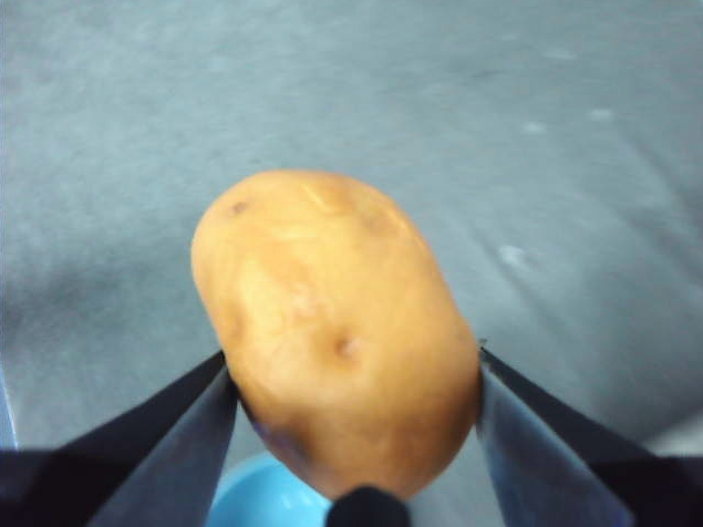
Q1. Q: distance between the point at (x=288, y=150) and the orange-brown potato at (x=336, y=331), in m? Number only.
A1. 0.393

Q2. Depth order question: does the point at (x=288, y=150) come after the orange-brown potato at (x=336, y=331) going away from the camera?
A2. yes

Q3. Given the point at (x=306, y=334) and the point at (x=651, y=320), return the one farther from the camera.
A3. point at (x=651, y=320)

